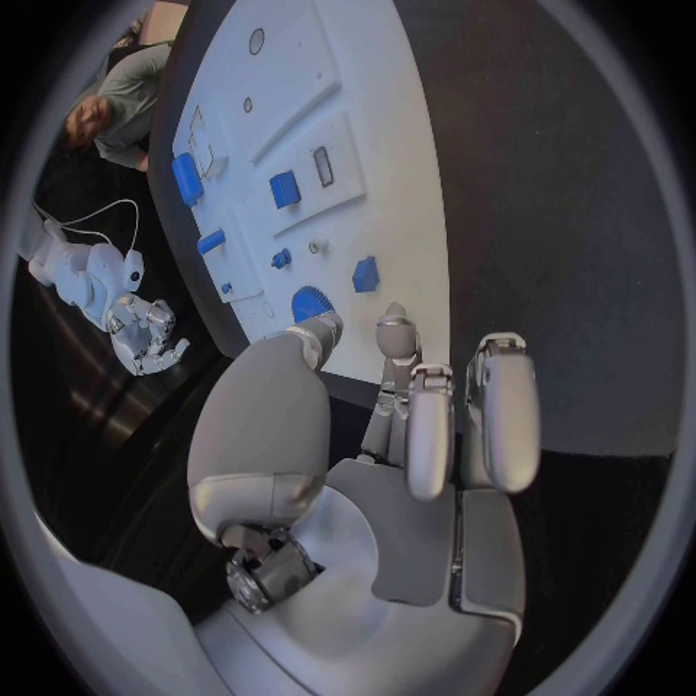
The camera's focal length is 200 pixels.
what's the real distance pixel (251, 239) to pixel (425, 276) 21.4cm
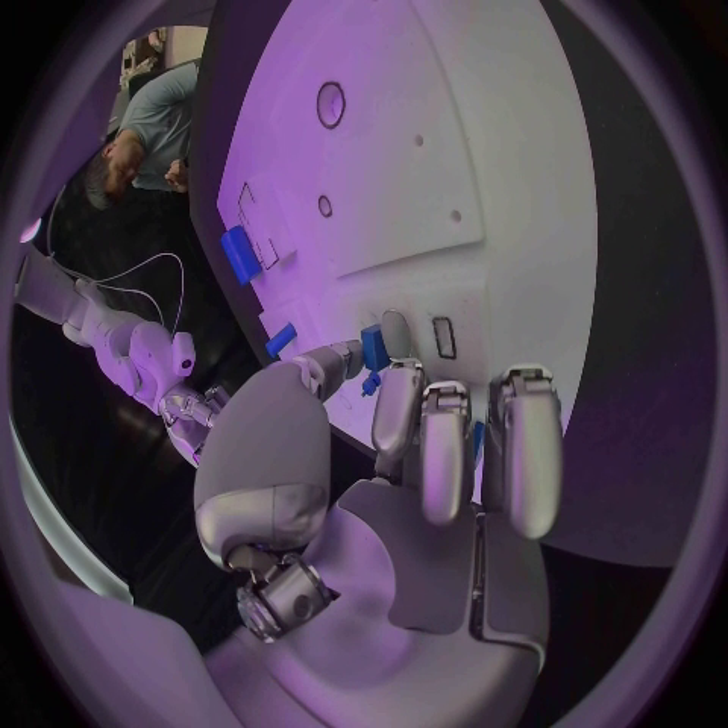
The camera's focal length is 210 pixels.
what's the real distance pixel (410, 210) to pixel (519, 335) 7.6cm
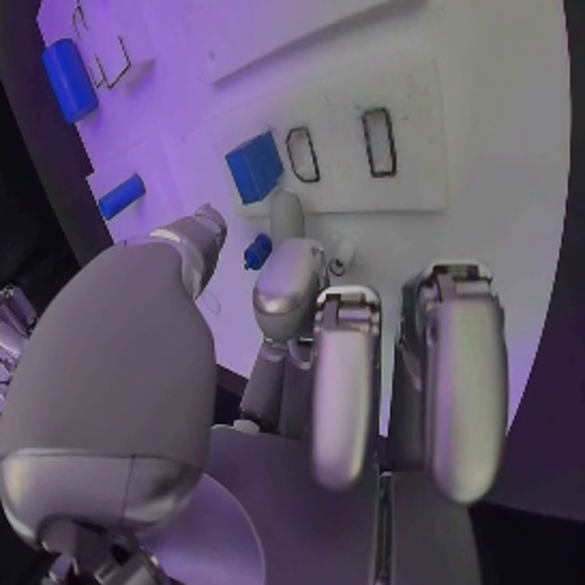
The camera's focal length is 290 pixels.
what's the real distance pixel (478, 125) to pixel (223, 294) 21.5cm
